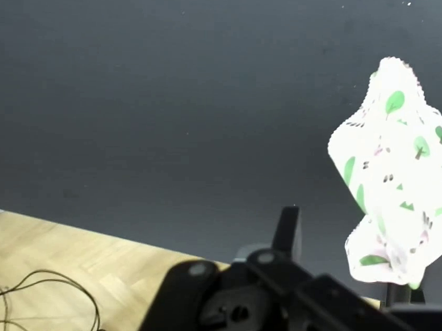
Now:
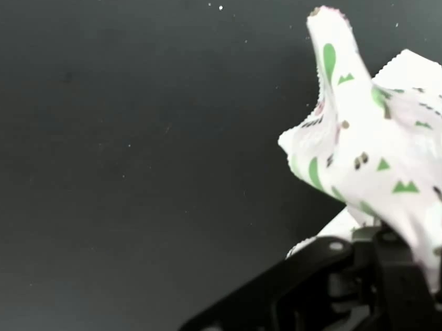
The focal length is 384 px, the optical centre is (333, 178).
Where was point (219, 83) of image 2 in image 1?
[408, 44]
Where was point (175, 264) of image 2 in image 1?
hidden
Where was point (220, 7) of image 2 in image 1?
[409, 4]
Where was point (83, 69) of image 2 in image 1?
[333, 43]
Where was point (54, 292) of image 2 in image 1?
[308, 171]
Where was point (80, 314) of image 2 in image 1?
[322, 184]
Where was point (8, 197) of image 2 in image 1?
[288, 119]
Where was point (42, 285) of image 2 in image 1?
[302, 168]
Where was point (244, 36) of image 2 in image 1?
[423, 16]
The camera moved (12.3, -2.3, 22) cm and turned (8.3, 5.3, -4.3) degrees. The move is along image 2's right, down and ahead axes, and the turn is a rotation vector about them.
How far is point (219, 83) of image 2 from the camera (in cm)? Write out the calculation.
Same point in image 1: (408, 44)
Lens distortion: small
Corrected for the turn = (408, 44) rotated by (-8.3, -5.3, 4.3) degrees = (377, 110)
Parallax in x = 377 - 219 = 158 px
Pixels from centre = 377 - 333 = 44 px
Depth = (focal length * move right - pixels from centre * move ahead) / parallax = (384 * 12.3 - 44 * 22) / 158 = (4723.2 - 968) / 158 = 3755.2 / 158 = 23.8 cm
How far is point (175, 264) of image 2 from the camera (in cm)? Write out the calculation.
Same point in image 1: hidden, so can't triangulate
Estimated depth ~ 27.6 cm
